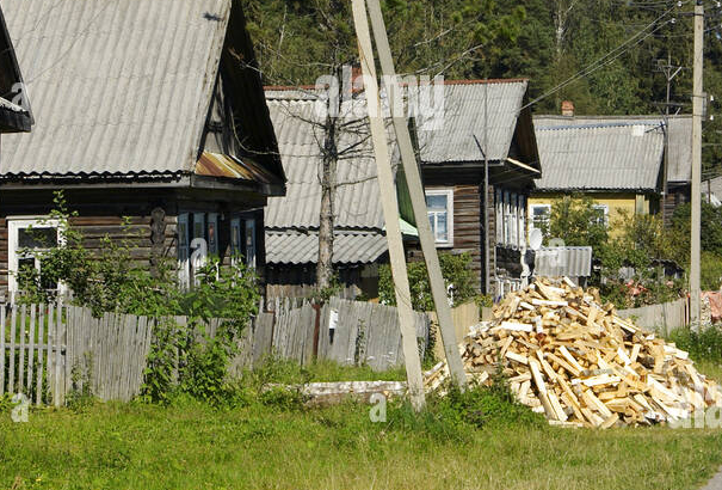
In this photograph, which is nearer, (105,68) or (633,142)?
(105,68)

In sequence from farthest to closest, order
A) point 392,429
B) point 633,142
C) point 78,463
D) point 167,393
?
point 633,142, point 167,393, point 392,429, point 78,463

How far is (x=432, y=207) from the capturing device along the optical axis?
47116mm

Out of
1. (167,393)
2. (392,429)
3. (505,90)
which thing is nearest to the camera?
(392,429)

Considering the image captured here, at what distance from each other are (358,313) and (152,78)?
7.20 metres

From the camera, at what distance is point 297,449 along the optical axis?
15.8m

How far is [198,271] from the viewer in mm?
23977

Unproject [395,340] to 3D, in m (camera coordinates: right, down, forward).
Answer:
(0.63, 1.71, 27.44)

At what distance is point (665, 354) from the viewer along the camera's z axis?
22.7 m

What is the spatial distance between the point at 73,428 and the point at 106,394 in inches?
118

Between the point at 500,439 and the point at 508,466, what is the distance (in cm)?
231

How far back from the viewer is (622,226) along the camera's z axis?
60721 mm

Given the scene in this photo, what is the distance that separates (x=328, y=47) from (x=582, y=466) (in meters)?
24.4

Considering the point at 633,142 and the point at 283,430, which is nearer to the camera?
the point at 283,430

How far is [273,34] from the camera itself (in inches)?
2044

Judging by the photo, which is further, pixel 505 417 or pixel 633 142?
pixel 633 142

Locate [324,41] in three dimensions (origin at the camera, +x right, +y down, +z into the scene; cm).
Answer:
(-104, -571, 4206)

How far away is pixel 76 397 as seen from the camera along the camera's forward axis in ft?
65.3

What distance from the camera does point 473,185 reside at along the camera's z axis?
46.3m

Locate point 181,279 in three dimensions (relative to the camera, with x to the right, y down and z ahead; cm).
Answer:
(-349, 66, 2953)

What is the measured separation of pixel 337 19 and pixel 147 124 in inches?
248

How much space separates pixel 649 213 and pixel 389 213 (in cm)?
4978

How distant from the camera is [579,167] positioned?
6549 cm
